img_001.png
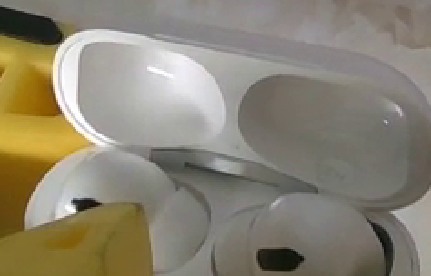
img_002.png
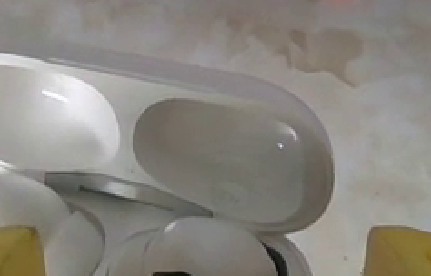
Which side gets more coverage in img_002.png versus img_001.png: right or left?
right
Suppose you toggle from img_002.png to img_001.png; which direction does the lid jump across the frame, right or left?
right
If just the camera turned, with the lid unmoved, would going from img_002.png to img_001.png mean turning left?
yes
